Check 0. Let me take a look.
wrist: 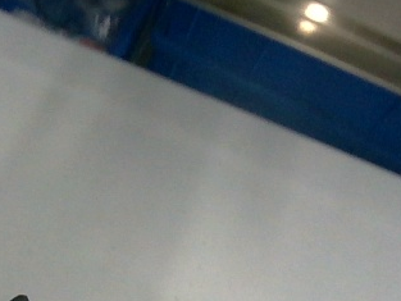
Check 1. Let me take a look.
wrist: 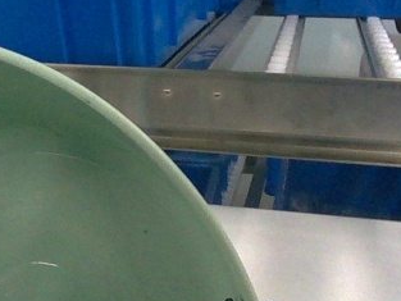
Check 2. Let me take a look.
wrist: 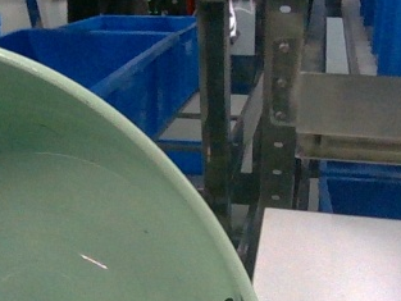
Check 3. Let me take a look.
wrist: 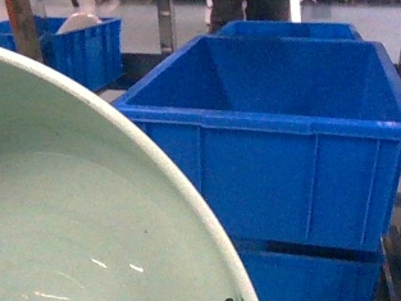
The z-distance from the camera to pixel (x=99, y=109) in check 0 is 36 centimetres.
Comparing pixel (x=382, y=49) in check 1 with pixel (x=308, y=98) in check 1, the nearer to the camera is pixel (x=308, y=98) in check 1.
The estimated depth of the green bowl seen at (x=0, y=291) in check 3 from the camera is 12 centimetres.
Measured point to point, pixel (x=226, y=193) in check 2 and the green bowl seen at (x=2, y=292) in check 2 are 68 centimetres apart.
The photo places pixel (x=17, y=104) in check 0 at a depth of 35 centimetres.
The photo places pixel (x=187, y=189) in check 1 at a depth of 7 centimetres.
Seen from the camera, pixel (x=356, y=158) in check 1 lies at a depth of 59 centimetres.
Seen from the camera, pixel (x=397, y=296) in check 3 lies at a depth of 117 centimetres.
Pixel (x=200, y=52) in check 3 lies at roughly 99 centimetres from the camera.
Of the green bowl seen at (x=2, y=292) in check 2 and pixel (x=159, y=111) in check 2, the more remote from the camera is pixel (x=159, y=111) in check 2.
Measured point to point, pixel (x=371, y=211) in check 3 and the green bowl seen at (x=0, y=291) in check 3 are 54 centimetres apart.
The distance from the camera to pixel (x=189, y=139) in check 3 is 61 centimetres.
